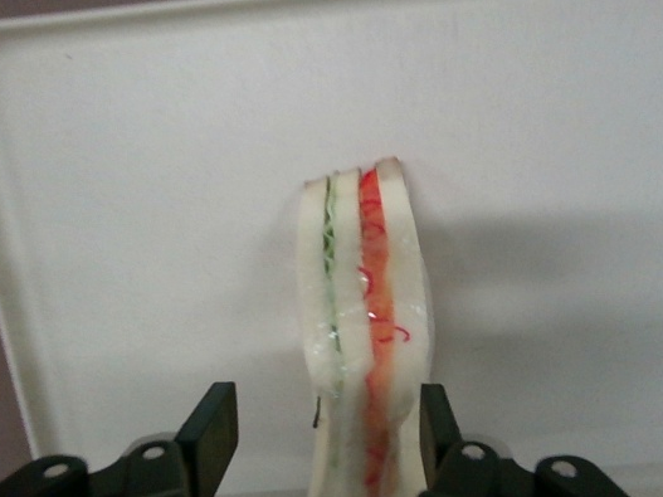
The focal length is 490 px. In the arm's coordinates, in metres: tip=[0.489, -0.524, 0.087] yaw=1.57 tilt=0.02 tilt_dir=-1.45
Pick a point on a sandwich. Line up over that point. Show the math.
Sandwich: at (360, 342)
Spot straight below the gripper: (334, 384)
Gap right in the image: about 0.009 m
Gap up in the image: about 0.015 m
Image right, in the arm's axes = (cos(yaw), sin(yaw)) = (cos(1.57), sin(1.57)) = (0.001, 1.000)
Image up, in the arm's axes = (-sin(yaw), cos(yaw)) = (-1.000, 0.001)
Move = gap right * image right + gap up * image up = 0.009 * (0.001, 1.000) + 0.015 * (-1.000, 0.001) = (-0.015, 0.009) m
Goal = tip + move = (0.489, -0.524) + (-0.015, 0.009) = (0.474, -0.515) m
Length of the move = sqrt((-0.015)^2 + 0.009^2) = 0.017 m
Lined up already (within 0.02 m)? 0.017 < 0.02, so yes
